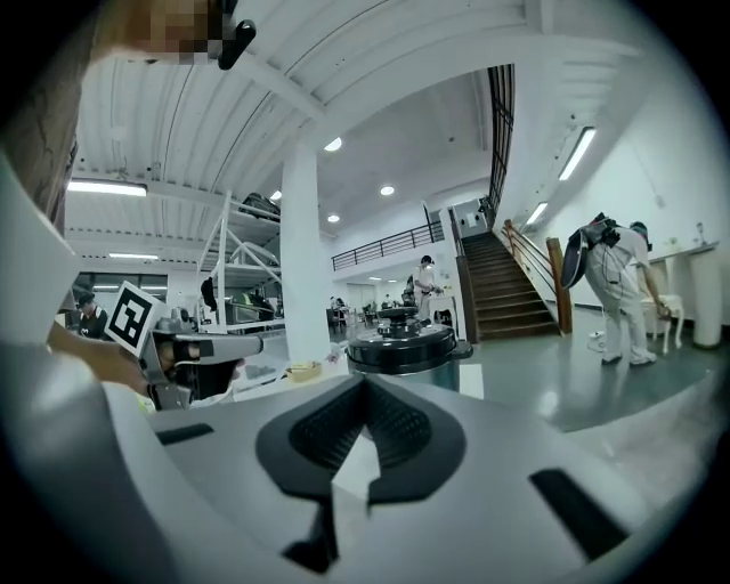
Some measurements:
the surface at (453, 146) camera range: 4.38 m.
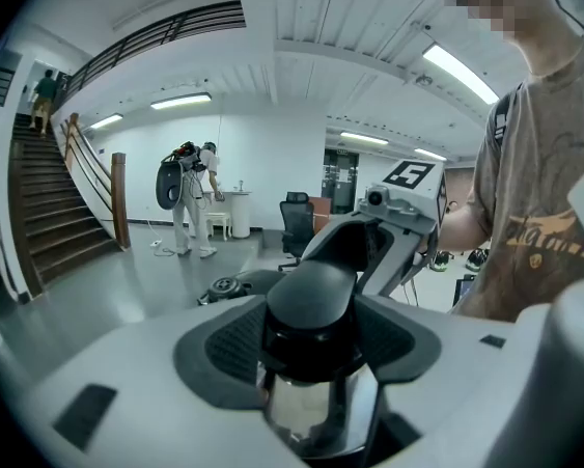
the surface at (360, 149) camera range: 3.99 m.
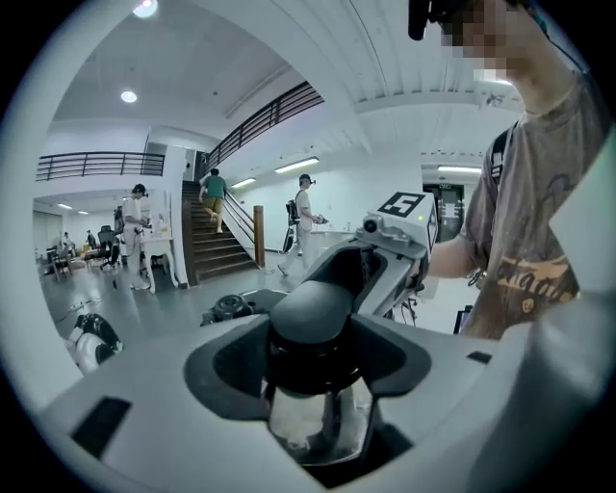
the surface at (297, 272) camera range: 2.78 m.
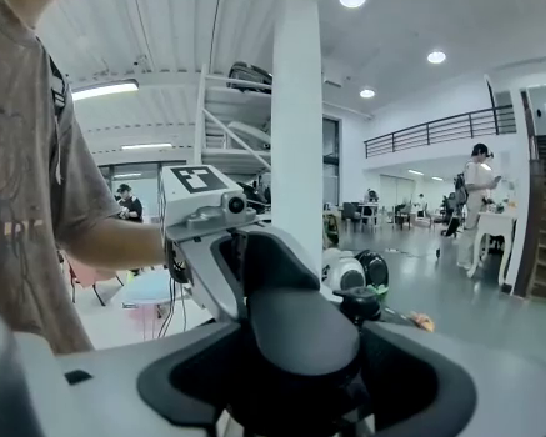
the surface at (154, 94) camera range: 2.54 m.
